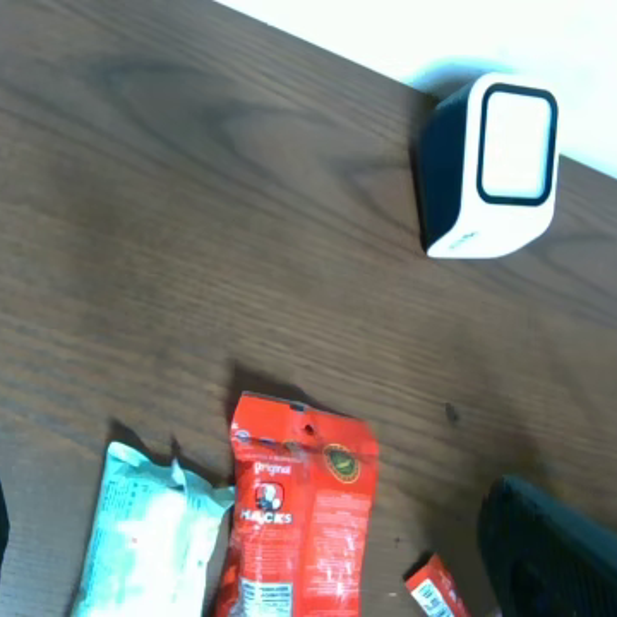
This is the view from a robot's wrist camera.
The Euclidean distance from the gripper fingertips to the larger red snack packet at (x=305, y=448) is 26.8 centimetres.
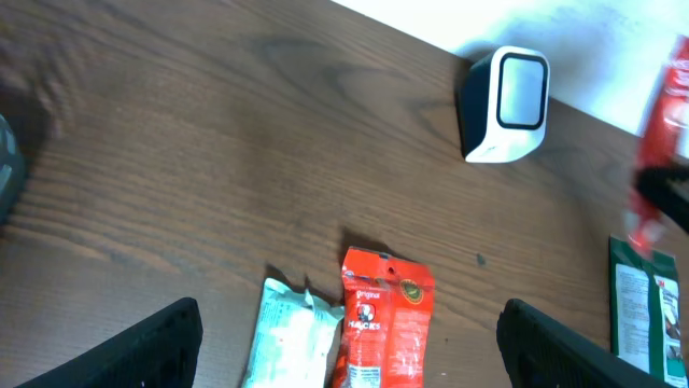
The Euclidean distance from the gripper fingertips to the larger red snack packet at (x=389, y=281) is 26.8 centimetres.
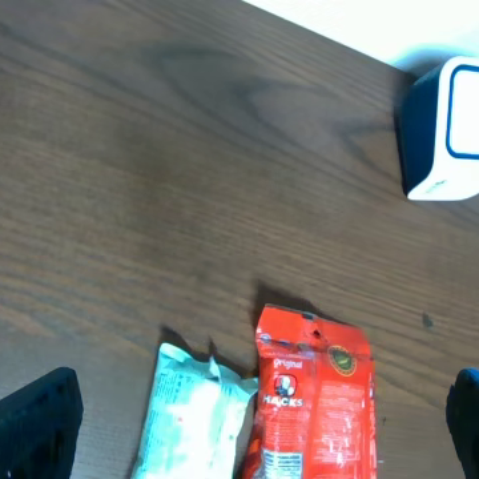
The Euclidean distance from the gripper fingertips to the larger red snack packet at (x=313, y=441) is 27.0 centimetres.
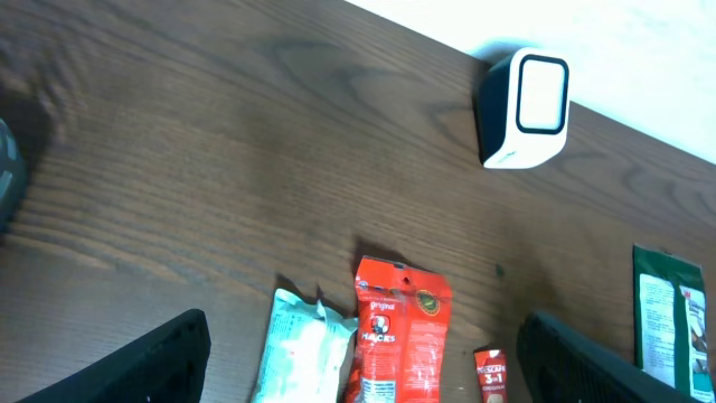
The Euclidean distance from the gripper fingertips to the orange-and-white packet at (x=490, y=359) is 36.6 centimetres.
